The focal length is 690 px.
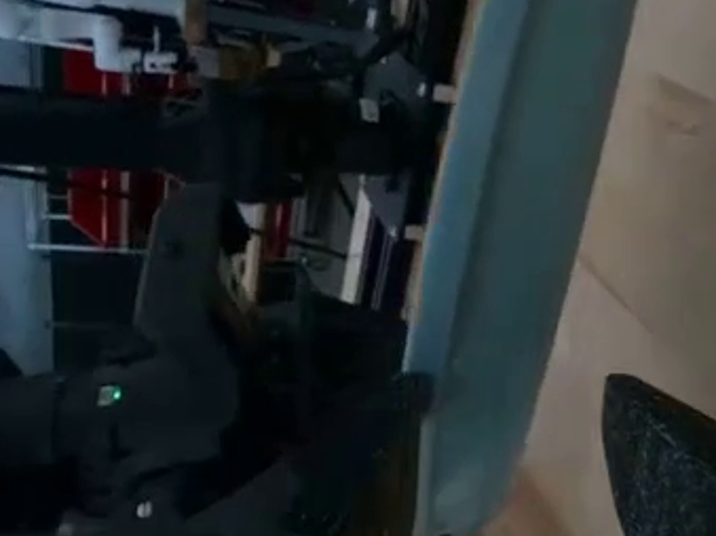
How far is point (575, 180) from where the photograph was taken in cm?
10.9

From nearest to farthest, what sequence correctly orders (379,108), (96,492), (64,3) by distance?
(96,492), (379,108), (64,3)

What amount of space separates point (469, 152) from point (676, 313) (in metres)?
0.188

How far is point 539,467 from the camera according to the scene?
349 mm

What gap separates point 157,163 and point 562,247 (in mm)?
392

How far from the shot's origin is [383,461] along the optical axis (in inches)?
2.96

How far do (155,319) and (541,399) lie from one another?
0.746ft

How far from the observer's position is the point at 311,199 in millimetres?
497

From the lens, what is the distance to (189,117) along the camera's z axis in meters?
0.459

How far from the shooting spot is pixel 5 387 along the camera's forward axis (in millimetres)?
258

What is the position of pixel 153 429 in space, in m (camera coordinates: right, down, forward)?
(-0.065, 0.053, 0.232)

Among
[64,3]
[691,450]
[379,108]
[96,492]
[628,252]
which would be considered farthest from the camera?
[64,3]

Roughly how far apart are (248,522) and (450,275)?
2.26 inches

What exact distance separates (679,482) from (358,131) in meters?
0.442

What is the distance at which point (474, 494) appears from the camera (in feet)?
0.399

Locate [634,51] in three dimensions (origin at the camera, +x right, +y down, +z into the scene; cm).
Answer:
(12.4, -9.7, 29.4)

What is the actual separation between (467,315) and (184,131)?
14.93 inches

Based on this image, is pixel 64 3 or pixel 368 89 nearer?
pixel 368 89

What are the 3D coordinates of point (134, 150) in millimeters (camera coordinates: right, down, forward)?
(-138, -73, 459)

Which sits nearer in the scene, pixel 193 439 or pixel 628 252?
pixel 193 439

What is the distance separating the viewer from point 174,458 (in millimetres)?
227

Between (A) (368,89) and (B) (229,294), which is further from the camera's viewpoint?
(A) (368,89)

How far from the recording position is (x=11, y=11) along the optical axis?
1908mm
